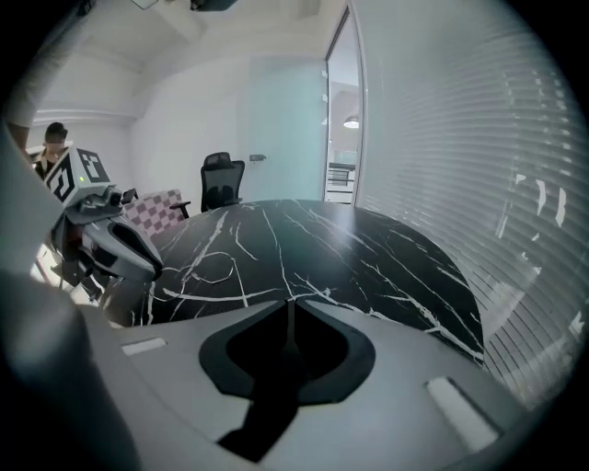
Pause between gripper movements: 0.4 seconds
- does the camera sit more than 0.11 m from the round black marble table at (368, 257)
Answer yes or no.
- Yes.
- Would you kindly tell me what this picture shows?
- A gripper faces an empty, dark table with white veins in a white room, with a chair and a doorway beyond it and another gripper device on the left.
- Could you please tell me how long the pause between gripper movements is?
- 0.4 seconds
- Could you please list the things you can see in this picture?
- There is a black marble-patterned table, a black office chair, a pink and white checkered item, a second gripper with marker patterns, a door, window blinds and a person.
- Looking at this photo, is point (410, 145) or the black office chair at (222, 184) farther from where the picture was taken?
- The black office chair at (222, 184).
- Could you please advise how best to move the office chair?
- Hold its backrest and push gently.
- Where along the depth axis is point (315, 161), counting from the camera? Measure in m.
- 1.6 m.
